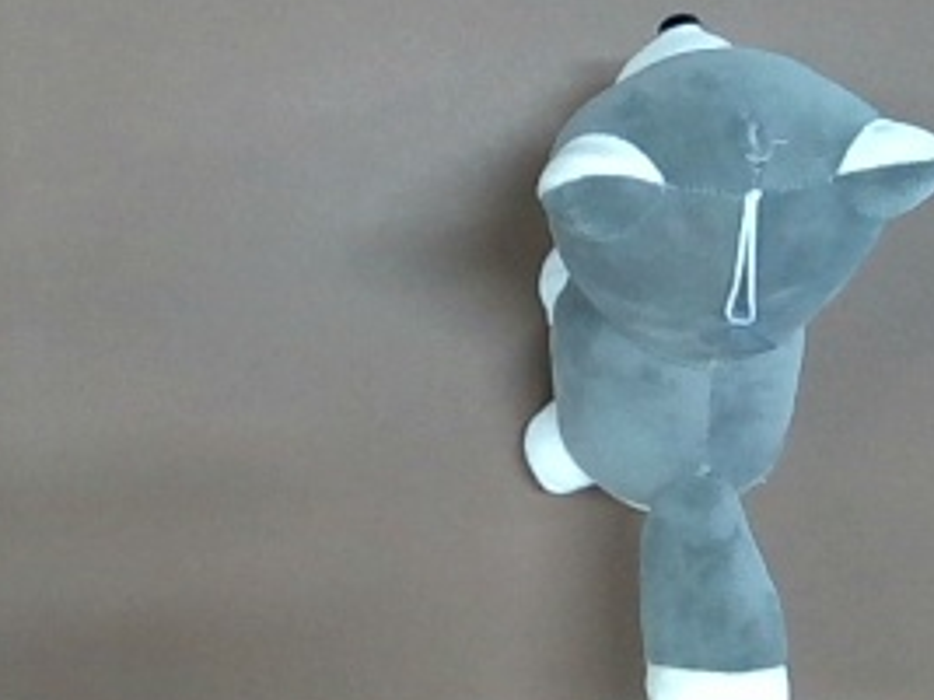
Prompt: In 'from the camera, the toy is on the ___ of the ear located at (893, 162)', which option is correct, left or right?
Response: Left

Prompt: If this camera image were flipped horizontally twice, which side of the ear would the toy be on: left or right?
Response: Left

